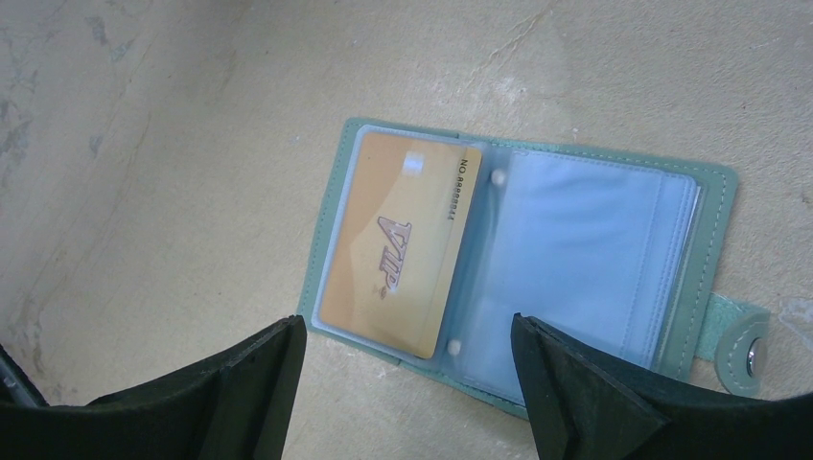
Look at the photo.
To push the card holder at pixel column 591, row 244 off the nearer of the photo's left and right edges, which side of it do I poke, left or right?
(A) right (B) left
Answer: (B) left
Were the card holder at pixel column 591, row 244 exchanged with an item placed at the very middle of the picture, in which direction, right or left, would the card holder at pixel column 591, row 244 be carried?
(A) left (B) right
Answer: (A) left
